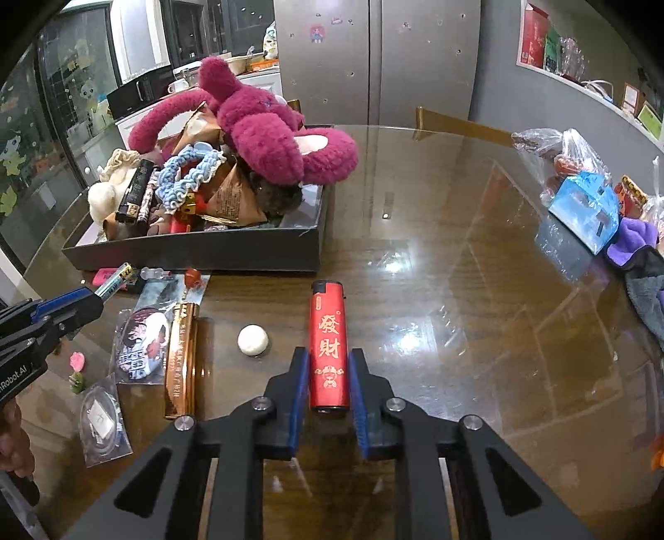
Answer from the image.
Tell me whether the slim red lighter at (328, 385) is left or right of the gold lighter at (181, 366) in the image.
right
Toward the gold lighter at (181, 366), how far does the small white ball at (252, 340) need to go in each camera direction: left/right, up/down, forward/back? (in cm)
left: 4.4, down: 1.6, back: 1.5
is a 0.8 centimeters opening between the fingers too small for the slim red lighter at (328, 385)?
yep
